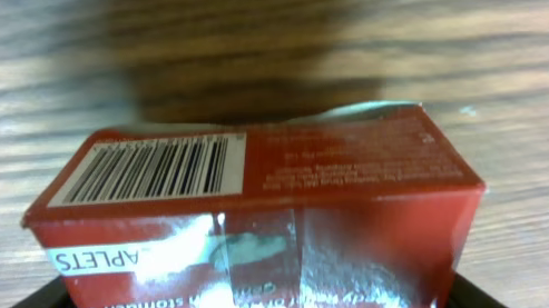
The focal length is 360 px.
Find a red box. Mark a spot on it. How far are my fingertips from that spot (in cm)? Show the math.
Where the fingertips would meet: at (257, 255), depth ≈ 9.5 cm
Red box: at (262, 202), depth ≈ 5.6 cm
Ahead = object depth - fingertip depth = 5.6 - 9.5 = -3.9 cm
Right of the fingertips ≈ 0.1 cm
Down from the fingertips ≈ -2.2 cm
Distance = √(ahead² + right² + down²) = √((-3.9)² + 0.1² + (-2.2)²) = 4.5 cm
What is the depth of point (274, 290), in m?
0.064
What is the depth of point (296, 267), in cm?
6.2
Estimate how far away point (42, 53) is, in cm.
8.1
